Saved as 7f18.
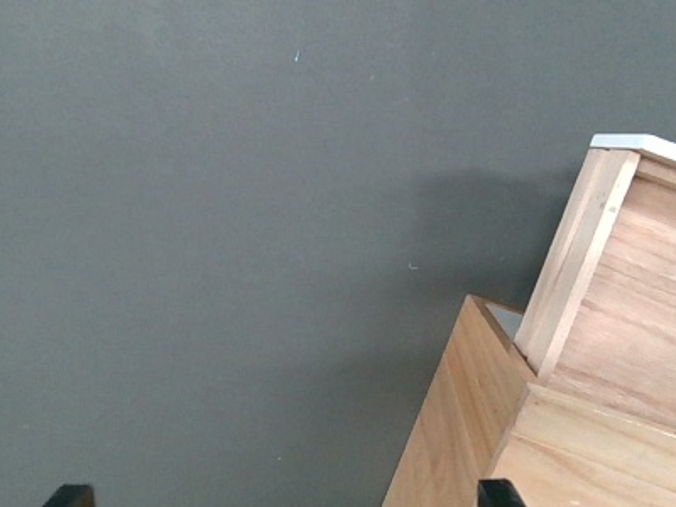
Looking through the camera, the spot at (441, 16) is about 0.538 meters away.
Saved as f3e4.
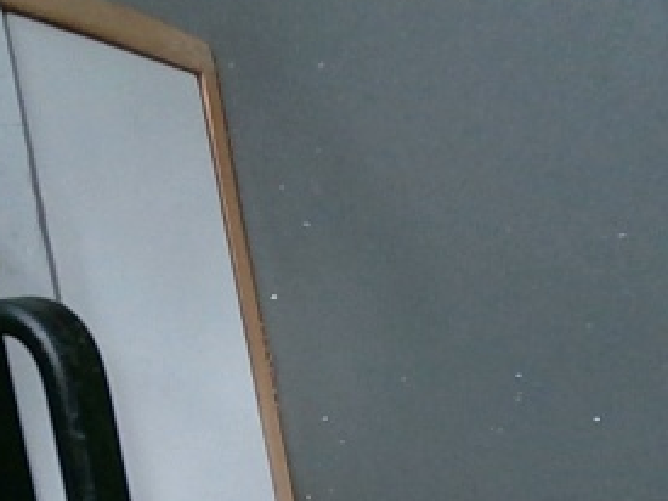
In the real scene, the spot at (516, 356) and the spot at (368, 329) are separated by 0.052 meters, point to point.
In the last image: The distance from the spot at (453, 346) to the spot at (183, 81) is 0.128 meters.
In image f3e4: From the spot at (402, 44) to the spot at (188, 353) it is 0.126 meters.
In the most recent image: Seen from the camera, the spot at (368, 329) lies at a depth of 0.329 meters.
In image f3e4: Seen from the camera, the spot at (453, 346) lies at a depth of 0.319 meters.
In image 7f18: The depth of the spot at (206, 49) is 0.546 meters.
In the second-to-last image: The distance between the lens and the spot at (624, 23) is 0.538 meters.
